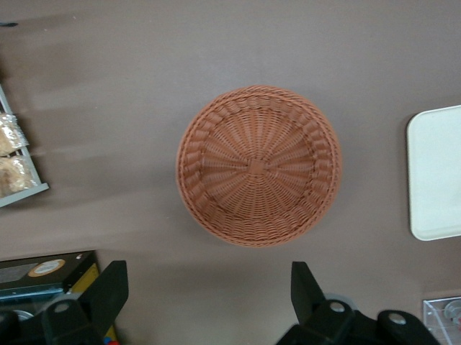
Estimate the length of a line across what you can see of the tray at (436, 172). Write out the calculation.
Actual size ≈ 26.4 cm
Edges: (433, 110), (433, 239)
Size in pixels = 239 - 110 = 129 px
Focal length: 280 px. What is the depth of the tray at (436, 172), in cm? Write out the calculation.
Depth = focal length * actual size / size in pixels = 280 * 26.4 / 129 = 57.3 cm
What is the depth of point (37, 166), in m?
0.55
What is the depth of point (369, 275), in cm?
60.1
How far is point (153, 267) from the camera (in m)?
0.60
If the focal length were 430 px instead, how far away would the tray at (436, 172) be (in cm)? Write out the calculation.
Depth = focal length * actual size / size in pixels = 430 * 26.4 / 129 = 88.0 cm
